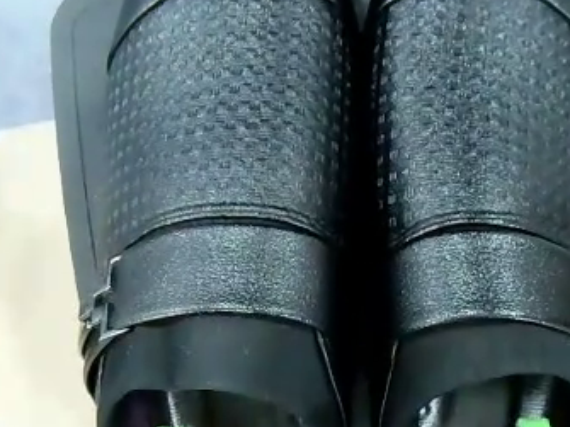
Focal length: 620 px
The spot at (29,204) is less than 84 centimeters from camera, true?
Yes
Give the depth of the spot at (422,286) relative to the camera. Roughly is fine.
Roughly 13 centimeters from the viewpoint.
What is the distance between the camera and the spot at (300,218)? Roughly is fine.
It's roughly 14 centimeters from the lens.
